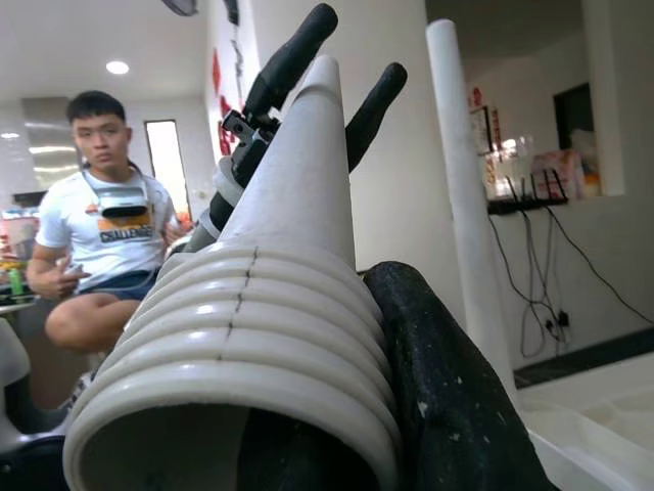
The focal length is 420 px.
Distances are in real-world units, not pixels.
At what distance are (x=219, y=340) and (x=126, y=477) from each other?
29 mm

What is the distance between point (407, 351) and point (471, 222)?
34.2cm

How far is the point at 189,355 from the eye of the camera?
0.06m

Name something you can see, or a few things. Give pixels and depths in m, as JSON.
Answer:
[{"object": "seated person", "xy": [97, 235], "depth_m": 1.315}]

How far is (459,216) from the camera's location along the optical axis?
386mm

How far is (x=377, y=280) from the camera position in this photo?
0.08 m

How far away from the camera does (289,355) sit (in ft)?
0.20

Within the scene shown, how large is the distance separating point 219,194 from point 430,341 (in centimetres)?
21.3

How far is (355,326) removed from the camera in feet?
0.21

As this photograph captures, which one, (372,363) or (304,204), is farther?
(304,204)

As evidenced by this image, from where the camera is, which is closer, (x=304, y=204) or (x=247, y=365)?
(x=247, y=365)

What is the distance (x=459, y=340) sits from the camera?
0.07 meters

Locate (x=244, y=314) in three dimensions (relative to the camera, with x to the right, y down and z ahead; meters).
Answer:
(-0.013, 0.011, 0.063)

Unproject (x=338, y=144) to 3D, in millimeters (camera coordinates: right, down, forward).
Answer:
(5, -38, 164)

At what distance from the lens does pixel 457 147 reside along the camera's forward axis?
392 millimetres

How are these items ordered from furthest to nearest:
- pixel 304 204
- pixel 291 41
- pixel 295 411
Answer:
pixel 291 41
pixel 304 204
pixel 295 411

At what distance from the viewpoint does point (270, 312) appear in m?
0.06

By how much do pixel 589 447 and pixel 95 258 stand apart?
4.547ft
